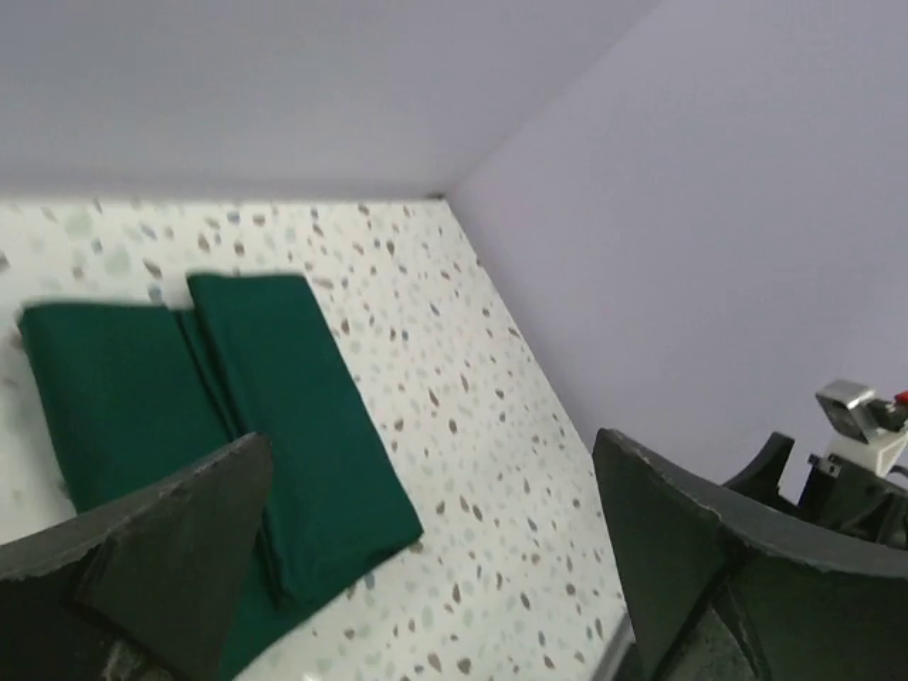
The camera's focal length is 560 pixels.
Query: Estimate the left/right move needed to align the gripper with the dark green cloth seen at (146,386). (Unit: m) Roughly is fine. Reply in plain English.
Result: Best guess: 0.24 m to the left.
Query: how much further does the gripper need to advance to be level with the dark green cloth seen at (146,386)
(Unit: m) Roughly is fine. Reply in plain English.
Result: That'd be 0.18 m.
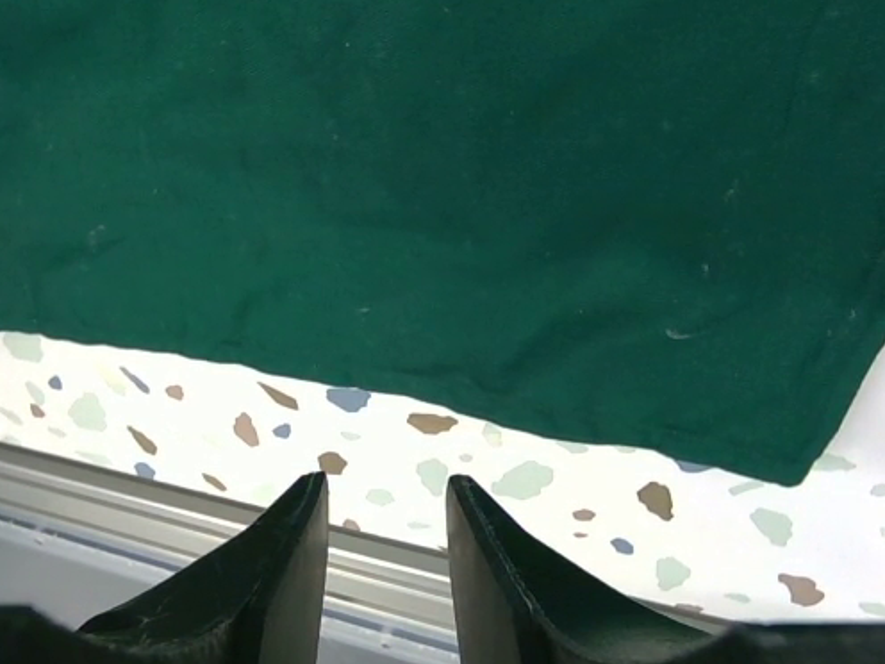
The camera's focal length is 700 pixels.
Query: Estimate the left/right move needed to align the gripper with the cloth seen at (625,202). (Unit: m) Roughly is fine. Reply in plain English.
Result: Best guess: 0.06 m to the right.
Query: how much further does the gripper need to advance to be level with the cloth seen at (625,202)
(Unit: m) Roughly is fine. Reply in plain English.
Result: That'd be 0.06 m.
